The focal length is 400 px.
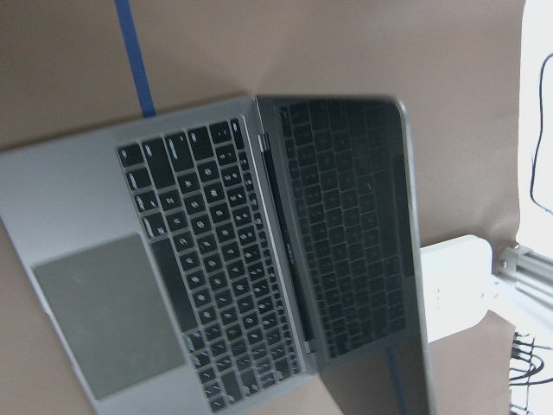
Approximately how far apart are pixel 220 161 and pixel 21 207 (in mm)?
156

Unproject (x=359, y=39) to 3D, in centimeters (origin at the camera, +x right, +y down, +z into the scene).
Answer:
(7.5, -15.4, 36.3)

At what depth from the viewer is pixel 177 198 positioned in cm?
33.7

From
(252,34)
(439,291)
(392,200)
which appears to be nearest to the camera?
(392,200)

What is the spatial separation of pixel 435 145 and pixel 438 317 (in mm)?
205

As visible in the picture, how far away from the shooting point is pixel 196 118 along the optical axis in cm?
32.8

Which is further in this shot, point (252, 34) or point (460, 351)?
point (460, 351)

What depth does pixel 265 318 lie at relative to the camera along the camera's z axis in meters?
0.398

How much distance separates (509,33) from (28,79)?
17.77 inches

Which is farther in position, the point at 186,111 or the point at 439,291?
the point at 439,291

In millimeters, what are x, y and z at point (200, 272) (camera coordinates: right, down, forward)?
(-68, 57, 361)

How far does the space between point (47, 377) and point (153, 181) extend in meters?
0.195

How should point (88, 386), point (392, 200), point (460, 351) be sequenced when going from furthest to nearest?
point (460, 351), point (88, 386), point (392, 200)

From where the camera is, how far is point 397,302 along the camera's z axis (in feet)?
0.835

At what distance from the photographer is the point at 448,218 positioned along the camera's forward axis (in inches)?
17.87

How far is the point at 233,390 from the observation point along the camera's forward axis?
0.406 metres

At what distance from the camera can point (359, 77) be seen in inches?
14.65

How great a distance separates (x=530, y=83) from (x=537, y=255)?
0.196m

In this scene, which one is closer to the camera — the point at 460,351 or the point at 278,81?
the point at 278,81

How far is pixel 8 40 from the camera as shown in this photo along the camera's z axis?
278 mm

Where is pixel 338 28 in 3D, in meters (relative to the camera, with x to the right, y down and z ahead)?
(0.054, -0.160, 0.353)

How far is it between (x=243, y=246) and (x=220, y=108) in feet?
0.408

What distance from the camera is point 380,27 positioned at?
0.367 m
